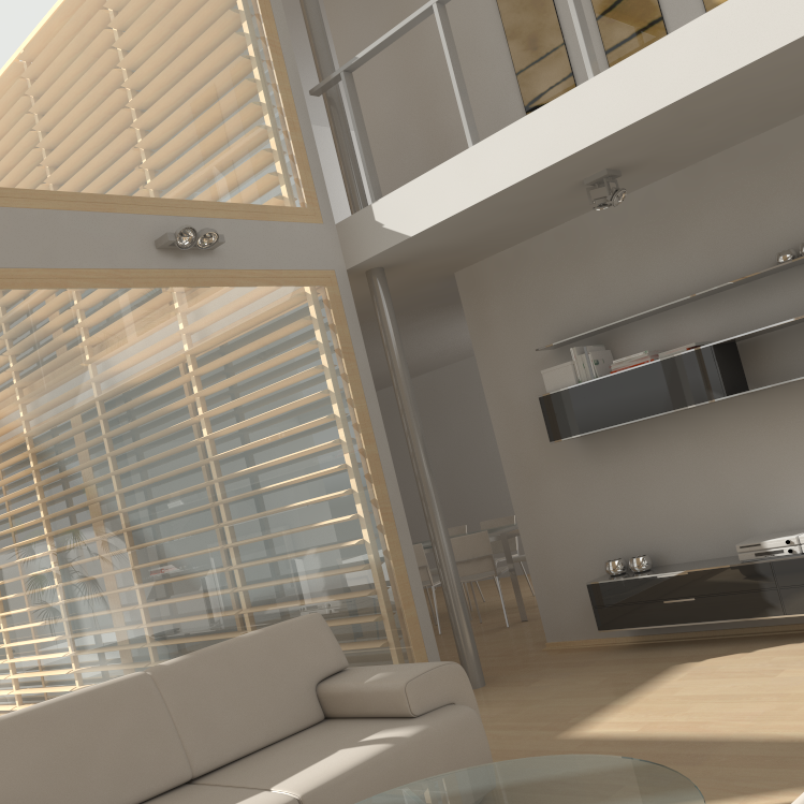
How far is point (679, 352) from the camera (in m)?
5.443
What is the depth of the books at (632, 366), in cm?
564.0
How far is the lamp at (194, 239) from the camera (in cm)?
506.9
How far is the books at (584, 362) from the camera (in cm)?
592.3
